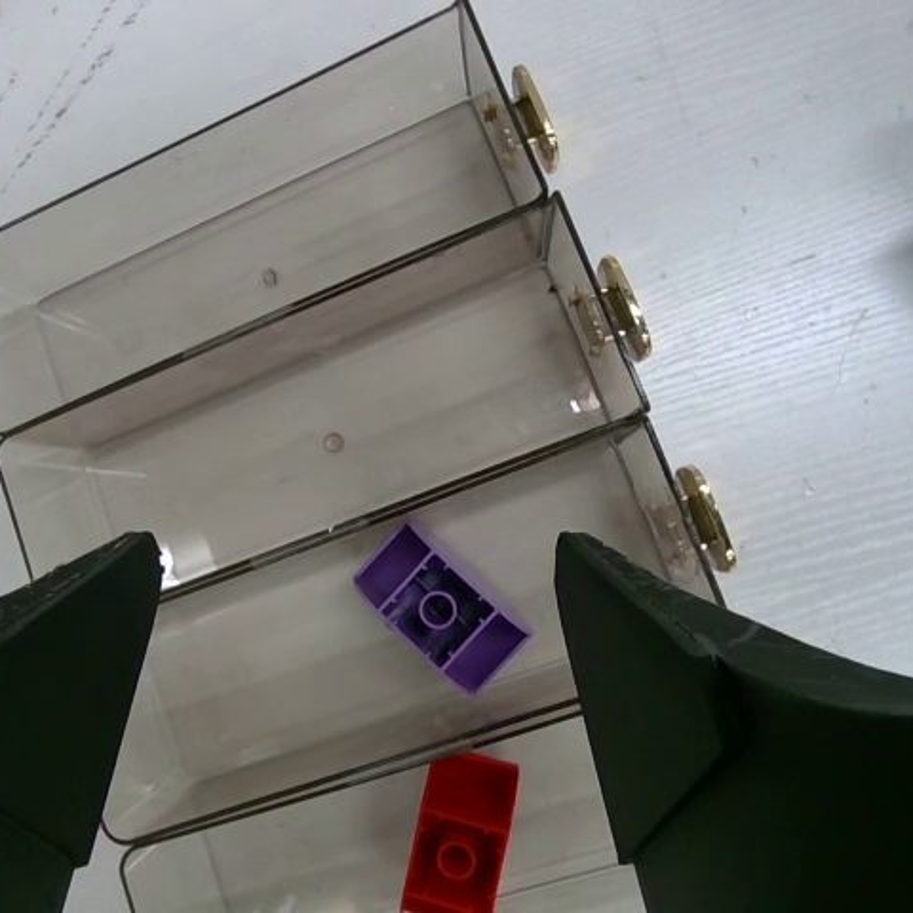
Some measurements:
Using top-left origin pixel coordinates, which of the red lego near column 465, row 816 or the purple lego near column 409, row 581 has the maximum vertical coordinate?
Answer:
the red lego
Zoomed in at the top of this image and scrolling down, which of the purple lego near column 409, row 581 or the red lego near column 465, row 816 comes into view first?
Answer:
the purple lego
